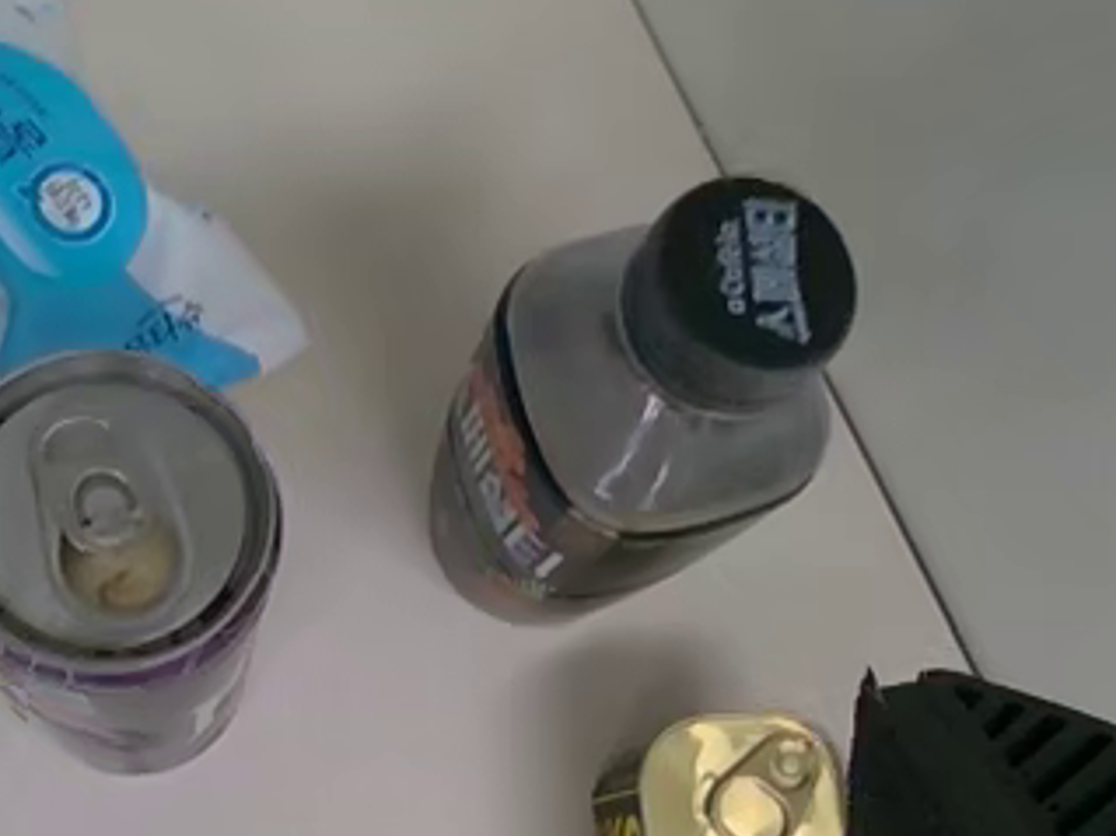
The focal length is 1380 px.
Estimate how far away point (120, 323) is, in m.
0.333
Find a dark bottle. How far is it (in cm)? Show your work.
Location: (641, 404)
Endpoints: (574, 245), (706, 550)
Apparent span = √((706 - 574)² + (550 - 245)²) = 332 px
Real span ≈ 6.8 cm
Depth = focal length × real span / apparent span = 1380 × 6.8 / 332 = 28.3 cm
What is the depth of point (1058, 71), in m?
0.318
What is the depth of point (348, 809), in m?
0.371
